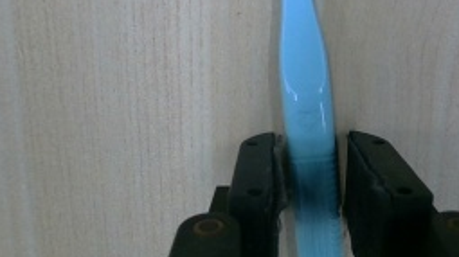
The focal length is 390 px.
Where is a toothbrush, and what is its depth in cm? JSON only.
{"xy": [308, 101], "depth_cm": 10.4}
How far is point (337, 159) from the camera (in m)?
0.094
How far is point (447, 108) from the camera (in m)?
0.108
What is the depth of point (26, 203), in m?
0.113
